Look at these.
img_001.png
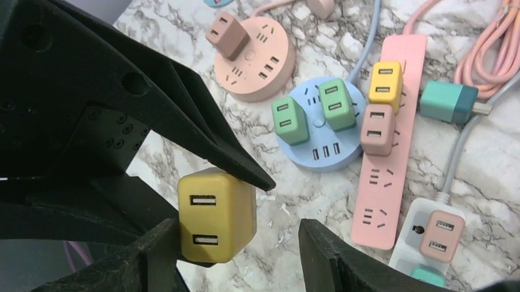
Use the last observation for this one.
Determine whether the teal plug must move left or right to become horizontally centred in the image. left
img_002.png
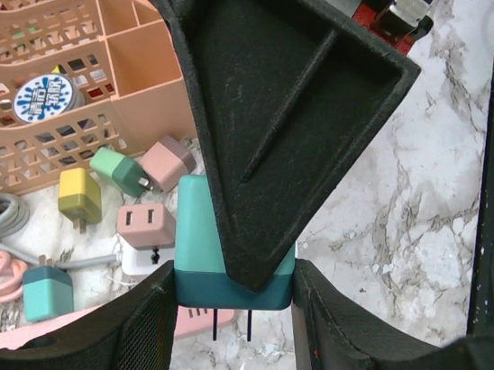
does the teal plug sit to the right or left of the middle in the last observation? left
